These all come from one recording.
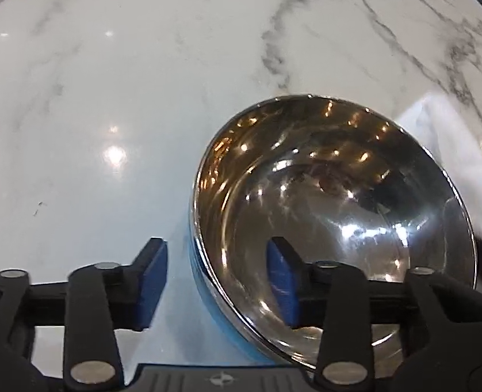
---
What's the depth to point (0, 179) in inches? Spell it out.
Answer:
Eight inches
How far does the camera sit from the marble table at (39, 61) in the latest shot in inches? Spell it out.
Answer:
Ten inches
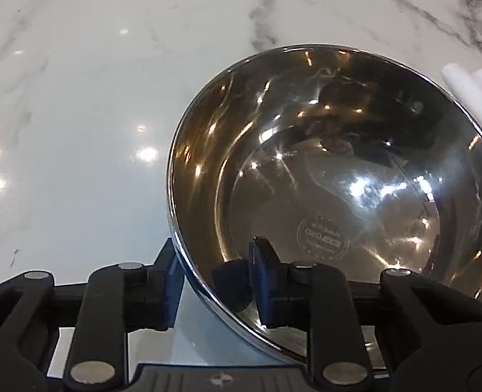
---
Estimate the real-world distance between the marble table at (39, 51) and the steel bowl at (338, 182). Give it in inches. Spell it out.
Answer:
Eight inches
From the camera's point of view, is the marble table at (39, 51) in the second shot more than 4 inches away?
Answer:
Yes
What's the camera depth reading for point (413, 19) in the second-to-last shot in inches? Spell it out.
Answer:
Sixteen inches
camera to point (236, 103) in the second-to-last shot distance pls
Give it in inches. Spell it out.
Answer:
Eleven inches
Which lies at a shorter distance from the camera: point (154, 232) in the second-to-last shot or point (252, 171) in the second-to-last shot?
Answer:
Point (252, 171) in the second-to-last shot
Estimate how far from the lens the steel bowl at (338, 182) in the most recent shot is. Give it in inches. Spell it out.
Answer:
Seven inches
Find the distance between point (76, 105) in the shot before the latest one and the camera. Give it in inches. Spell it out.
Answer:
Nine inches
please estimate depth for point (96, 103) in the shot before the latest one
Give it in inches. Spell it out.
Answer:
Ten inches
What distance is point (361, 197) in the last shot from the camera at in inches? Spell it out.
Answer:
Seven inches
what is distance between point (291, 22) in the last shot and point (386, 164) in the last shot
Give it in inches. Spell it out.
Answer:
Six inches
